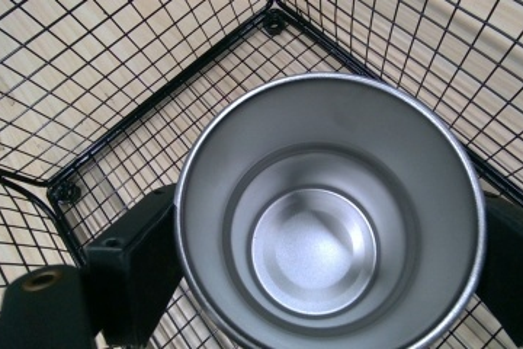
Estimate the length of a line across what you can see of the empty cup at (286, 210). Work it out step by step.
Real span ≈ 7.3 cm
Endpoints: (176, 210), (483, 210)
Span in pixels = 483 - 176 = 307 px
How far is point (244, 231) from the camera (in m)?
0.107
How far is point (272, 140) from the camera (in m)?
0.096
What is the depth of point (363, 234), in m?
0.109
